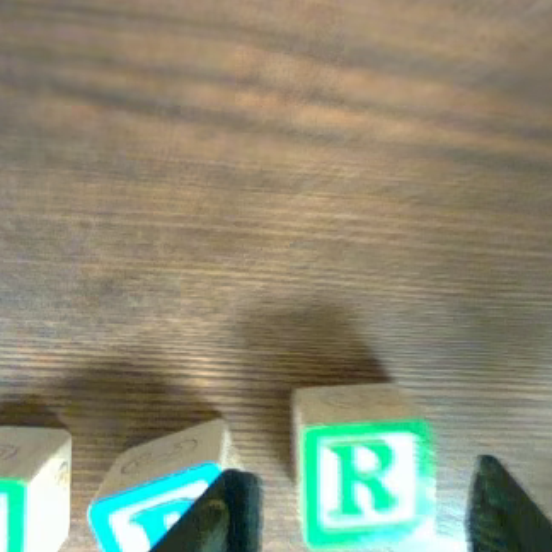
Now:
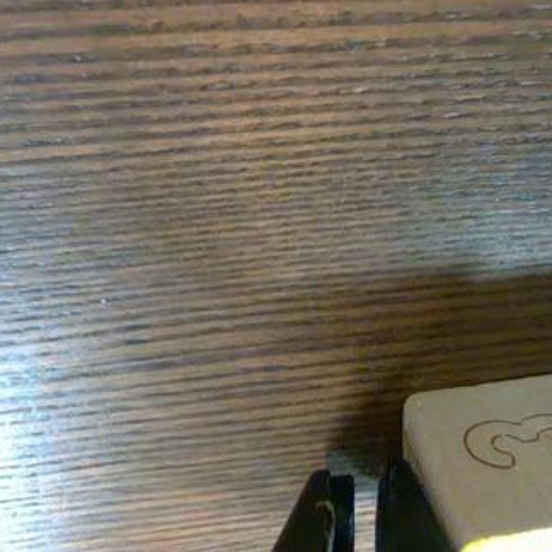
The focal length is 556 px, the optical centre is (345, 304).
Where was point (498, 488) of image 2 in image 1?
out of view
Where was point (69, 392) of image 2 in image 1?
out of view
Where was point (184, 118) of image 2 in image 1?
out of view
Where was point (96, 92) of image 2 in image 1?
out of view
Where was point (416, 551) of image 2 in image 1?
on the gripper
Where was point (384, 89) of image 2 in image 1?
out of view
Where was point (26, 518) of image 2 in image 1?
out of view
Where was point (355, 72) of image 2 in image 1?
out of view
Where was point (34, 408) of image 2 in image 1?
out of view
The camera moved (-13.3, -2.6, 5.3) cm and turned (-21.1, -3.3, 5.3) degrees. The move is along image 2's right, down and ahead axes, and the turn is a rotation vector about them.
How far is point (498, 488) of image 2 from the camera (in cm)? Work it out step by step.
Match in image 1: out of view, so can't triangulate
Estimated depth: about 7.4 cm
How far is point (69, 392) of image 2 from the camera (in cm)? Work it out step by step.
Match in image 1: out of view, so can't triangulate
Estimated depth: about 8.4 cm
